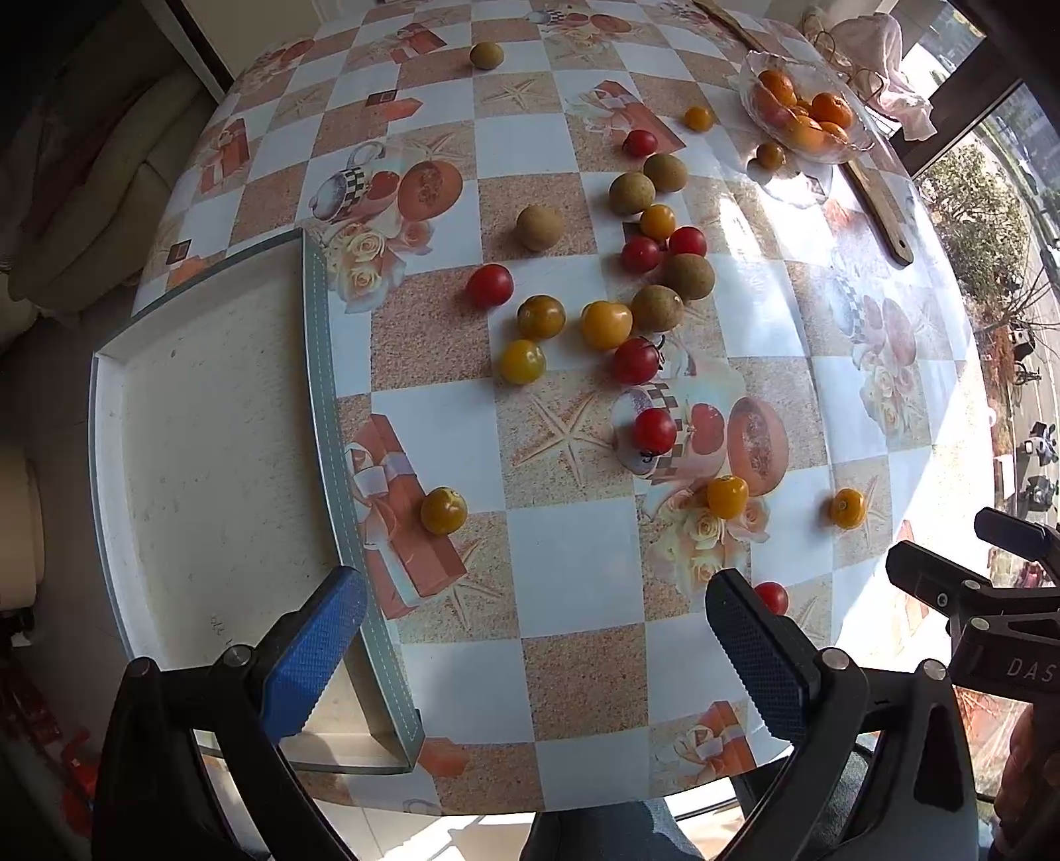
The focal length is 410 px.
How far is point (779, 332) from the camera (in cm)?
20.4
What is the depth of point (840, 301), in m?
0.206
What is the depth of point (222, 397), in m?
0.193
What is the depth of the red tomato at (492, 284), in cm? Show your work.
Physical span: about 2.4 cm
Edge pixels: (467, 295), (512, 277)
Span in pixels = sqrt((512 - 467)^2 + (295 - 277)^2) = 48 px
Depth = focal length * physical span / span in pixels = 410 * 2.4 / 48 = 20.5 cm
